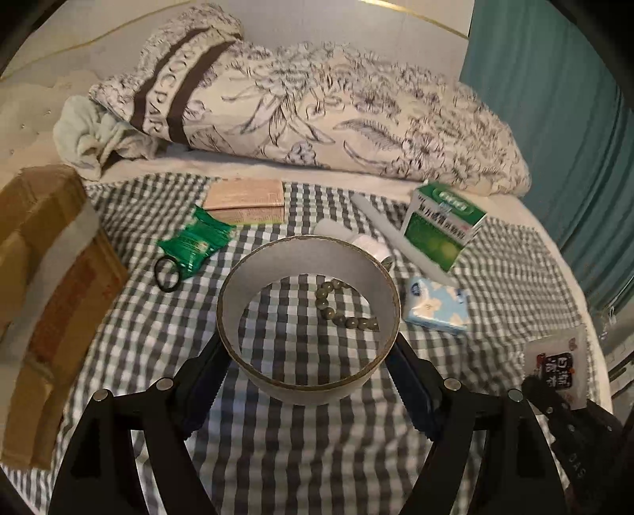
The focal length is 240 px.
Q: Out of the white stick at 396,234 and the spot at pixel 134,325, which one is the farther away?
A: white stick at 396,234
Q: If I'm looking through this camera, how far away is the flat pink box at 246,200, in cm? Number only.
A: 29.1
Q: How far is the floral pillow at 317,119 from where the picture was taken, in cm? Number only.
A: 35.4
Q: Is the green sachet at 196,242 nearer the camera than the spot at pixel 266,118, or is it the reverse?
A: green sachet at 196,242
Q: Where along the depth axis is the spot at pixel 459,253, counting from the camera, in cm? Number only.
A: 26.0
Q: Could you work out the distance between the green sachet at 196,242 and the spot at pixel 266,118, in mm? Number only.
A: 241
